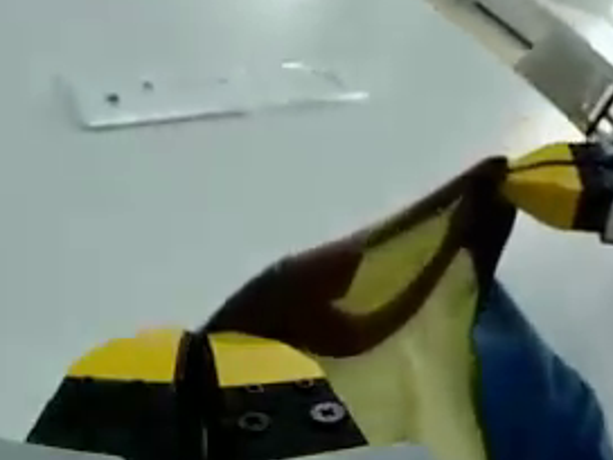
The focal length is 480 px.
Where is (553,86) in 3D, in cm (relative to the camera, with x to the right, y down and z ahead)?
(132.3, -64.3, 218.2)

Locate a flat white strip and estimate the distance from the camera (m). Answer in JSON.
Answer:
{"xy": [217, 91], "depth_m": 0.367}

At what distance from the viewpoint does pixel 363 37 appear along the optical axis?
572mm

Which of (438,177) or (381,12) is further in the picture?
(381,12)

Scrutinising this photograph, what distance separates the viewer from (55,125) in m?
0.271

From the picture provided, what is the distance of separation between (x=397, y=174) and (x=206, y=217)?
0.596 ft

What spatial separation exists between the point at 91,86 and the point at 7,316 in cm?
19.0

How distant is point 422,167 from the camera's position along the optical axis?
0.418 metres

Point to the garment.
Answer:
[420,321]

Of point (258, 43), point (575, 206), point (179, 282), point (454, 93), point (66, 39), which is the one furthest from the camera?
point (454, 93)

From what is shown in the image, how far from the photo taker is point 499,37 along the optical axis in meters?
4.250

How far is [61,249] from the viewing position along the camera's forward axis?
0.224m

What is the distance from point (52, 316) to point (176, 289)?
0.066 meters

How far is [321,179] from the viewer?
1.149 feet

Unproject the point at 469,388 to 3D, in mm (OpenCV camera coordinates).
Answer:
(99, 96, 262)

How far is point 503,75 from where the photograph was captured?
2.355ft

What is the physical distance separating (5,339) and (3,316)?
1.2 centimetres

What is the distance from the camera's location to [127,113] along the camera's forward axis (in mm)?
306

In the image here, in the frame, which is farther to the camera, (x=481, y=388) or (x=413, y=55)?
(x=413, y=55)
